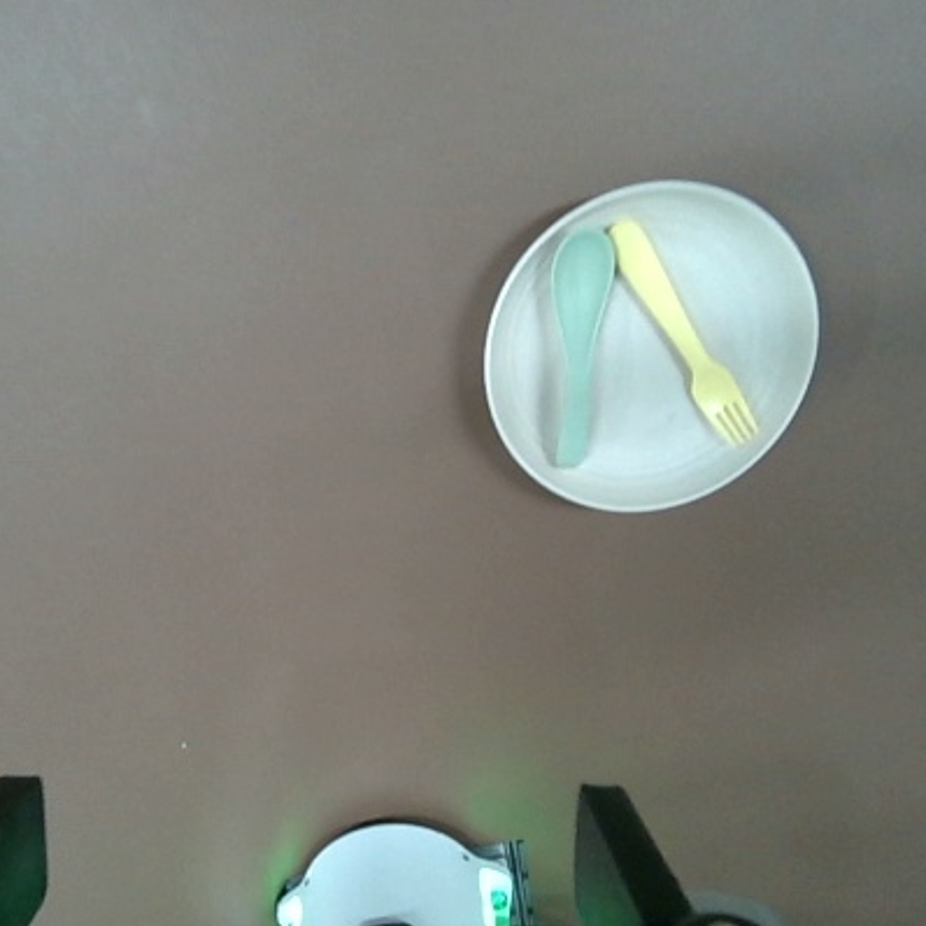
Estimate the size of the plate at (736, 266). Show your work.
Actual size ≈ 19.8 cm
Edges: (487, 346), (815, 346)
Apparent size = 815 - 487 = 328 px
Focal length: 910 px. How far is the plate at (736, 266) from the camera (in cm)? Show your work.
Distance from the camera = focal length × actual size / apparent size = 910 × 19.8 / 328 = 54.9 cm
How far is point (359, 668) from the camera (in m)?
0.638
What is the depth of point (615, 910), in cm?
12.5
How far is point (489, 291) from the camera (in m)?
0.540
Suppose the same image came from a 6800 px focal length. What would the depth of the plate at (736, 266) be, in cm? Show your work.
Distance from the camera = focal length × actual size / apparent size = 6800 × 19.8 / 328 = 410.5 cm
